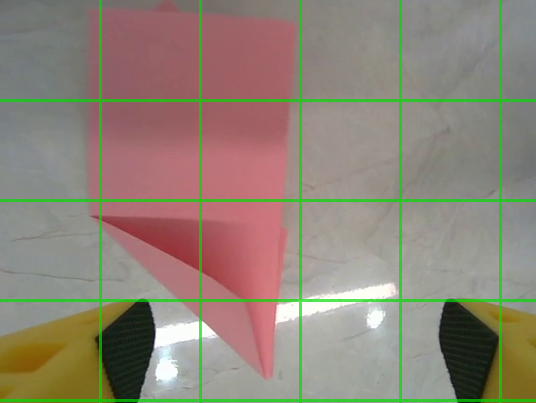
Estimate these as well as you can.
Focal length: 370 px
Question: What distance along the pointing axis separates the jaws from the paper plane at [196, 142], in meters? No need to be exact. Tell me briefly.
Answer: 0.12m.

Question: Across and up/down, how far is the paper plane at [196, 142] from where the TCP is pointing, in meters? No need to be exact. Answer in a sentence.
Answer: That's 0.05m left and 0.00m up.

